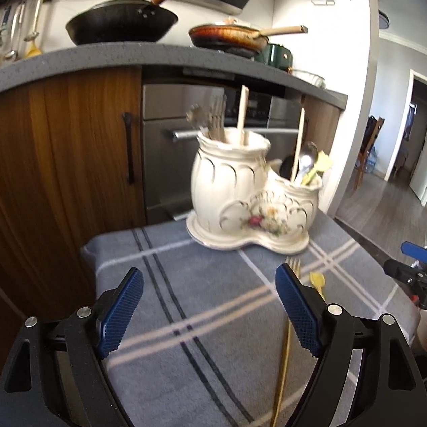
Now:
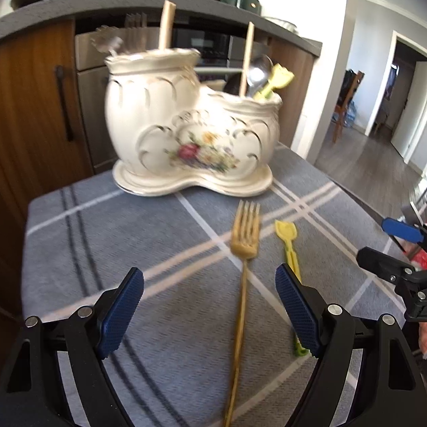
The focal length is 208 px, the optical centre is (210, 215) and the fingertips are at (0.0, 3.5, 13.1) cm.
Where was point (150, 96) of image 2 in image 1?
[237, 179]
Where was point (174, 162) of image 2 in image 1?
[243, 226]
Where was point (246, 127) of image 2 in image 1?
[299, 206]
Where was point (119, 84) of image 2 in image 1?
[213, 164]
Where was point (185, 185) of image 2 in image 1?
[246, 243]
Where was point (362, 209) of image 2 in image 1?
[376, 262]
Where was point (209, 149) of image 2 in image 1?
[270, 219]
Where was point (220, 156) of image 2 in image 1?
[278, 225]
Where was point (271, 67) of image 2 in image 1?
[317, 154]
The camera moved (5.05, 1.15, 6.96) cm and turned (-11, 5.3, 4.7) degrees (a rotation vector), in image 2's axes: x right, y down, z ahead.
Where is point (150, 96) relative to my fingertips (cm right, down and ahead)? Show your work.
Same point in image 1: (237, 179)
Lens distortion: too large to triangulate
Depth ≈ 13.6 cm
Right of the camera ≈ -4.6 cm
Down from the camera ≈ -9.2 cm
From the fingertips = (right, down, depth) − fingertips = (-4.6, -9.2, 13.6) − (0.0, 3.5, 13.1) = (-4.6, -12.7, 0.5) cm
Between the fingers? no
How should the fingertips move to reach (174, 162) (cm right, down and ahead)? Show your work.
Same point in image 1: (243, 226)
Lens distortion: small
Without the rotation = (243, 226) rotated by (11, -5.3, -4.7) degrees = (223, 184)
Disparity in x = 223 − 174 = 49 px
Pixels from centre = 223 − 210 = 13 px
Depth = (focal length × move right − pixels from centre × move ahead) / disparity = (208 × 5.05 − 13 × 6.96) / 49 = (1050.4 − 90.48) / 49 = 959.92 / 49 = 19.6 cm
Right of the camera ≈ -3.5 cm
Down from the camera ≈ -5.2 cm
From the fingertips = (right, down, depth) − fingertips = (-3.5, -5.2, 19.6) − (0.0, 3.5, 13.1) = (-3.5, -8.7, 6.5) cm
Between the fingers? no
